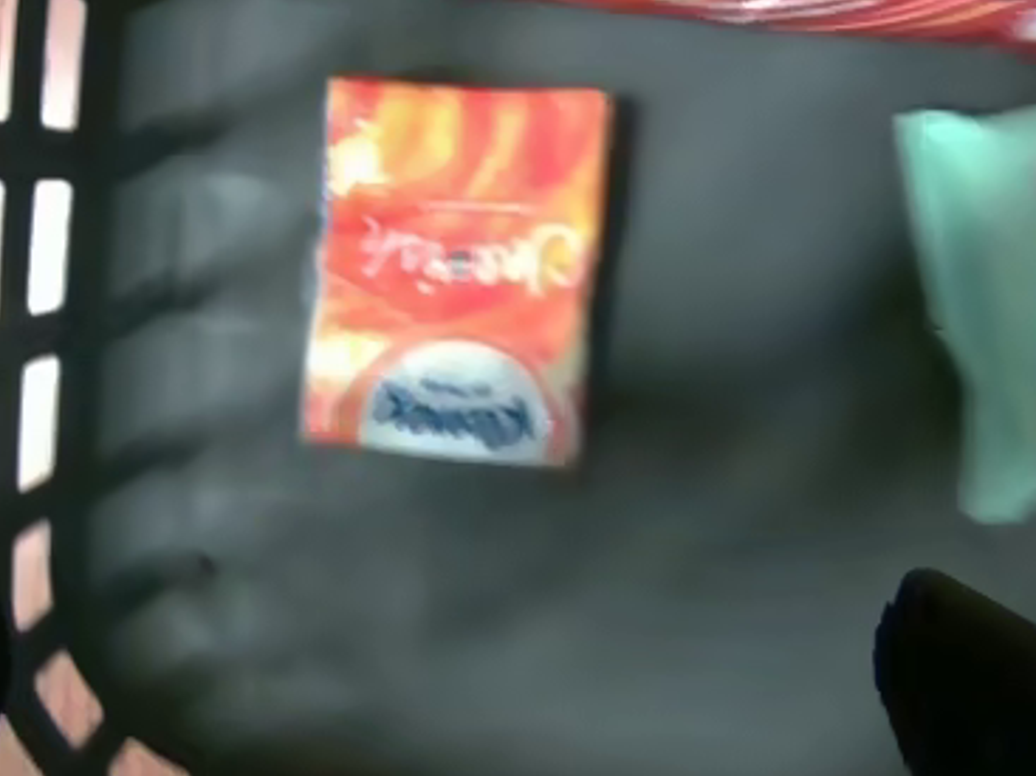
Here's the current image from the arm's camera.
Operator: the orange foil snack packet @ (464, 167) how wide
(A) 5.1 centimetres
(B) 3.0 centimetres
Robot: (A) 5.1 centimetres
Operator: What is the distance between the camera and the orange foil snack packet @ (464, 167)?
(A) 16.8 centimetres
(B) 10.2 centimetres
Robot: (A) 16.8 centimetres
